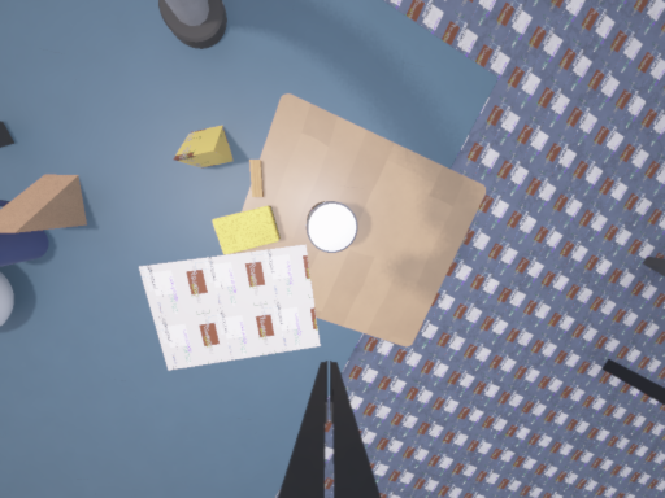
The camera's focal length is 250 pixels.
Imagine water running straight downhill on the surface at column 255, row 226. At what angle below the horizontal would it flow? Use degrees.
Around 0 deg
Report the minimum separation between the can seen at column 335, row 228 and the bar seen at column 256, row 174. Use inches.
Around 3 inches
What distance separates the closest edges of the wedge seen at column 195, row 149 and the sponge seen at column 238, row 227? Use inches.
Around 3 inches
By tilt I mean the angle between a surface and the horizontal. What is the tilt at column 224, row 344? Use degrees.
Around 0 deg
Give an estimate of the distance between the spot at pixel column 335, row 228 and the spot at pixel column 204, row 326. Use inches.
Around 13 inches
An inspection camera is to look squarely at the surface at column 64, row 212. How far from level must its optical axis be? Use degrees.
Around 0 deg
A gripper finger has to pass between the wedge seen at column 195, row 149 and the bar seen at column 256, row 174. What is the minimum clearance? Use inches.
Around 1 inch
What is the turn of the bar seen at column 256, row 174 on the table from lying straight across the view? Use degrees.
Around 90 deg
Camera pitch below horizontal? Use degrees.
Around 78 deg
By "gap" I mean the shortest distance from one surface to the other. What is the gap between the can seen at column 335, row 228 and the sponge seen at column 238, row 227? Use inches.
Around 2 inches
